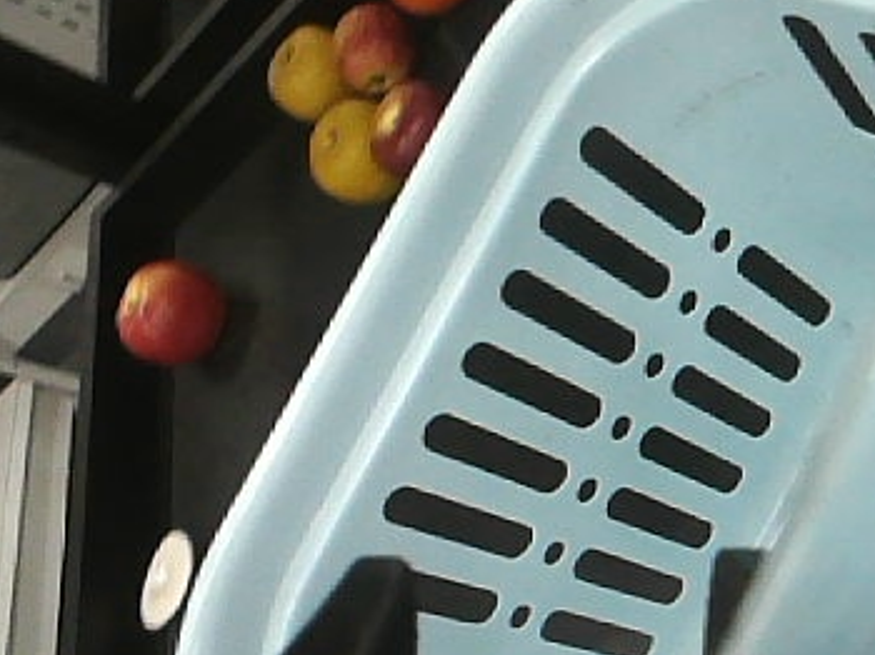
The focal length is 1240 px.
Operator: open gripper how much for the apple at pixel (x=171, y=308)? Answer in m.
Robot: Roughly 0.087 m.
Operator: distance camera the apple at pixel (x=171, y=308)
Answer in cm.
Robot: I'd say 106.6 cm.
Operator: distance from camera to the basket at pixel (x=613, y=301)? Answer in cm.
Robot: Depth: 26.9 cm.
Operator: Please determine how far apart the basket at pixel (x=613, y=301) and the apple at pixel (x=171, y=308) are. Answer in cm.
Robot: It comes to 87.1 cm.
